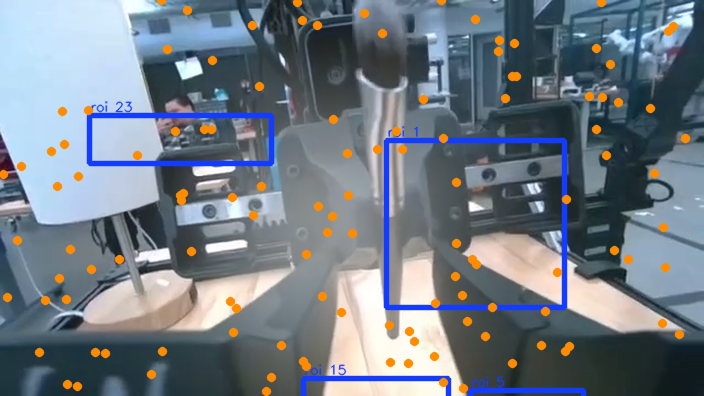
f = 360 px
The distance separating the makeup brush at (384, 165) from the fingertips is 36 millimeters.
